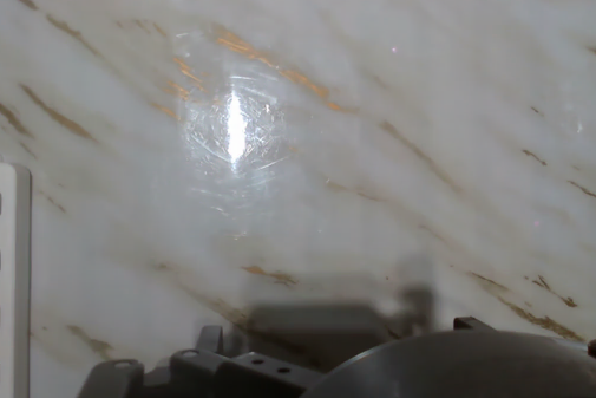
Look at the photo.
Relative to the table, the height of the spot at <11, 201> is 1.1 in.
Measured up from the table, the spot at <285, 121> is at 0.0 in.
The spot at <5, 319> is 1.2 in above the table.
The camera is 16.9 in above the table.
